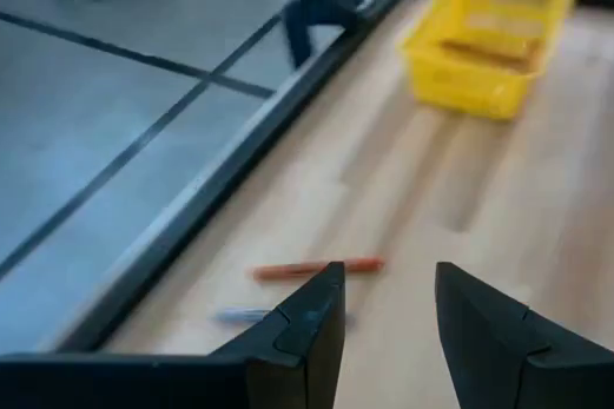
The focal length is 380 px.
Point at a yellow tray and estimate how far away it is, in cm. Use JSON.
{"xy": [479, 46], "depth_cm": 37.0}
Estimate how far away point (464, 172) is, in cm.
30.4
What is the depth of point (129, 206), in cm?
150.9
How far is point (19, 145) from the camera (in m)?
1.796
